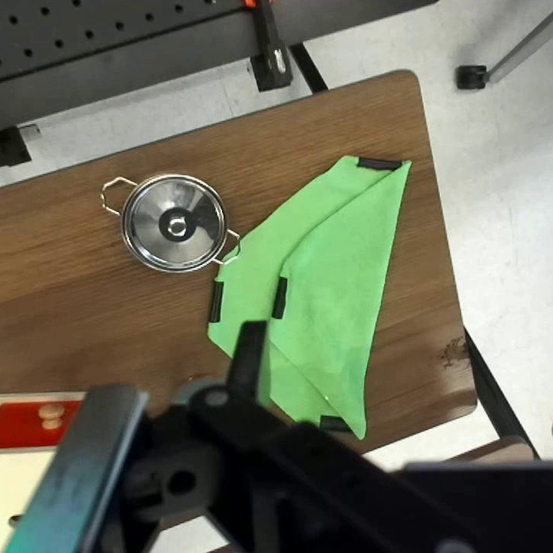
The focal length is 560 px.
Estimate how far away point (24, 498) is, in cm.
52.3
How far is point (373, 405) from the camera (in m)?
0.698
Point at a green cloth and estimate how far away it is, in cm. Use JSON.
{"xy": [319, 244], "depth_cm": 61.3}
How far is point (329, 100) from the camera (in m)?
0.576
